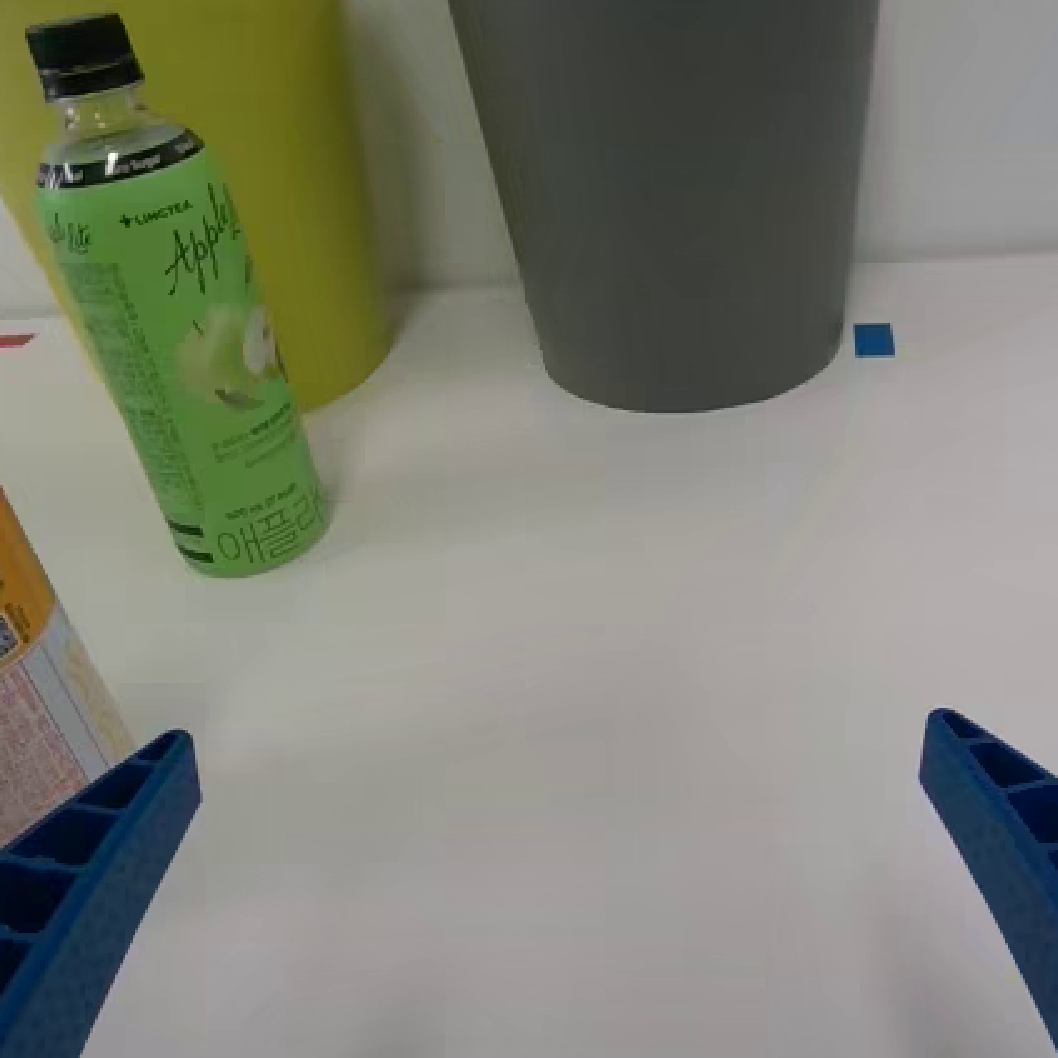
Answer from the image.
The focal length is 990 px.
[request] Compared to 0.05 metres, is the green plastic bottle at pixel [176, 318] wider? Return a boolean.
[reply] true
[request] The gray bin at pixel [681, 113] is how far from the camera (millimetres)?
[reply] 380 millimetres
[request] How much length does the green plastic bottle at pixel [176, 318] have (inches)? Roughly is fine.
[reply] 8 inches
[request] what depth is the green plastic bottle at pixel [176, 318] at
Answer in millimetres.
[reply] 334 millimetres
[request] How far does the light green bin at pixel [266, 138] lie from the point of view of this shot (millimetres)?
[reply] 435 millimetres
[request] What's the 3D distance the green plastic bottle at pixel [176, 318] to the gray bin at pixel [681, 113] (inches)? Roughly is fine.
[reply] 8 inches
